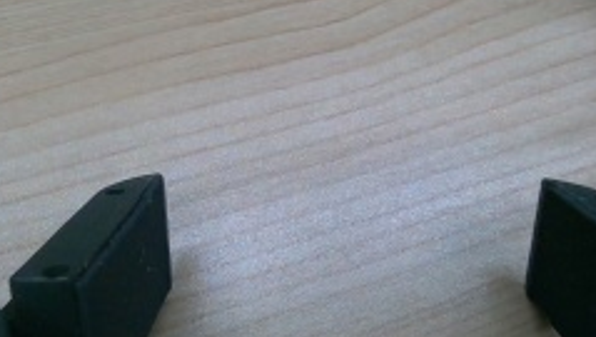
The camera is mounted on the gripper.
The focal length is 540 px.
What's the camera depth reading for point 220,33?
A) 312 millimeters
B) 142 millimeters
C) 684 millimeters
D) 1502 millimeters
B) 142 millimeters
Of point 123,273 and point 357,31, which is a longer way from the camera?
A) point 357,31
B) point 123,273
A) point 357,31
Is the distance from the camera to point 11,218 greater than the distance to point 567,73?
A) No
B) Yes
A) No
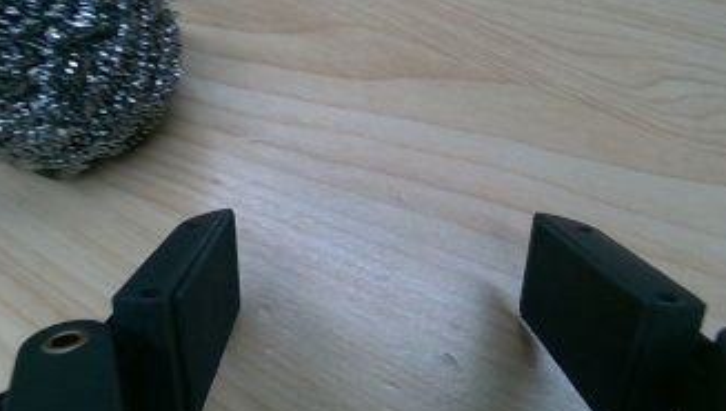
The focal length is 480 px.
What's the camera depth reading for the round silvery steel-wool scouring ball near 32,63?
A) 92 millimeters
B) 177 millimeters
A) 92 millimeters
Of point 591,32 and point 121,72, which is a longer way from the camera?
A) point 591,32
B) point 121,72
A) point 591,32
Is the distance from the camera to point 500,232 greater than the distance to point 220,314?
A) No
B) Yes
B) Yes
